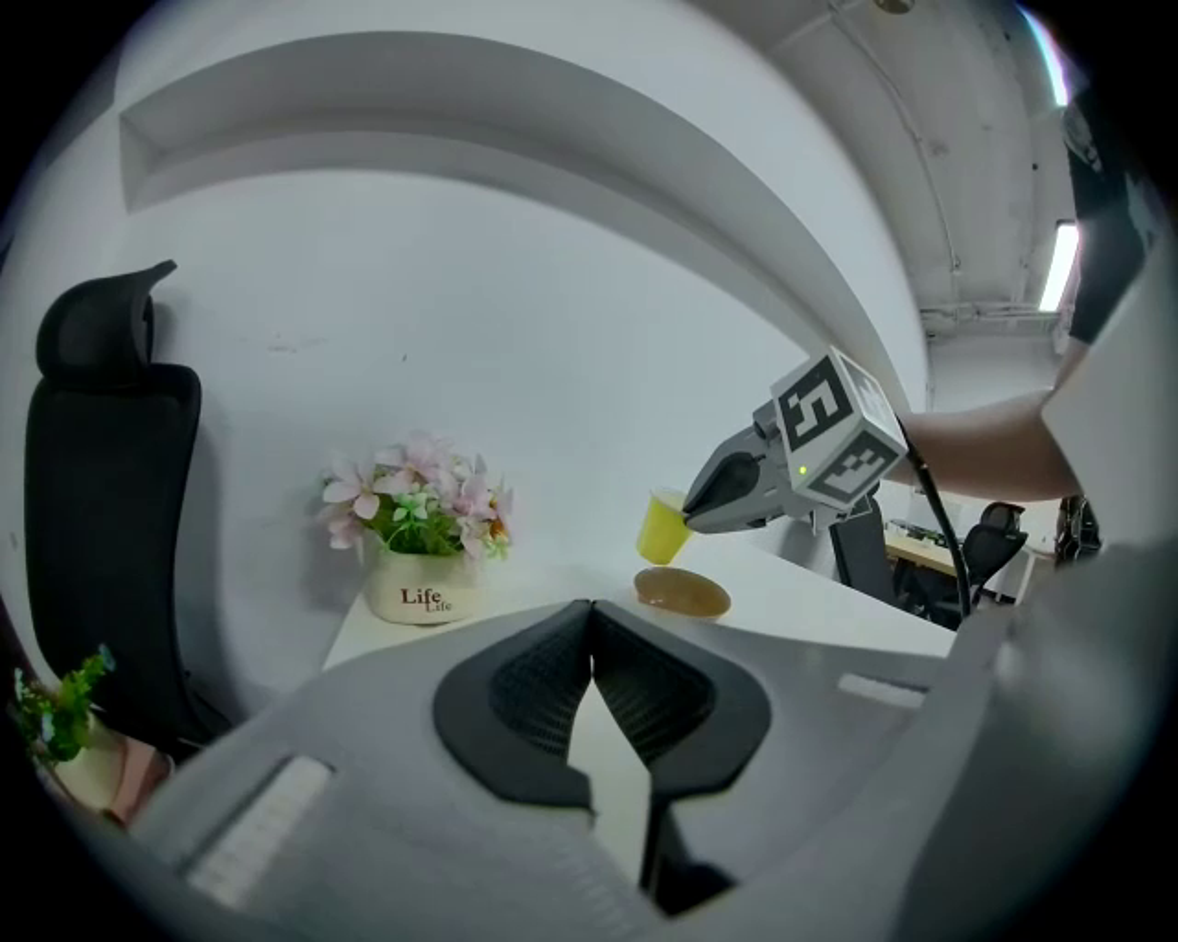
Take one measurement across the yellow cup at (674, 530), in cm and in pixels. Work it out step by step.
Physical span ≈ 5.4 cm
Endpoints: (644, 522), (691, 536)
Span in pixels = √((691 - 644)² + (536 - 522)²) = 49 px
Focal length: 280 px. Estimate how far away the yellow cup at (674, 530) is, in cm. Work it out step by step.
Distance from the camera = focal length · physical span / span in pixels = 280 · 5.4 / 49 = 30.9 cm
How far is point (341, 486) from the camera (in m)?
0.194
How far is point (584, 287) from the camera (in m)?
0.381
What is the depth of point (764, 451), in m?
0.210
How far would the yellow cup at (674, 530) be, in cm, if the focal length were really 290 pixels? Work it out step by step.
Distance from the camera = focal length · physical span / span in pixels = 290 · 5.4 / 49 = 32.0 cm
